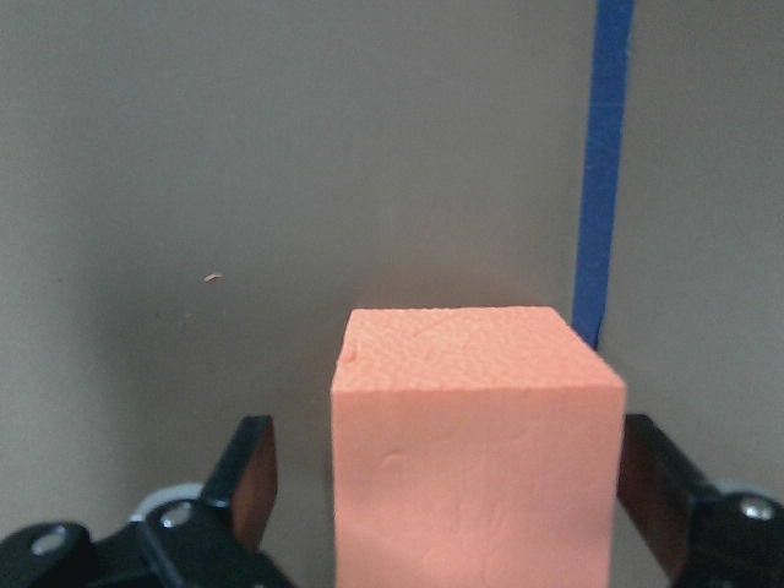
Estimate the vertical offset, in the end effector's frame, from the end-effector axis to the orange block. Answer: up 1 inch
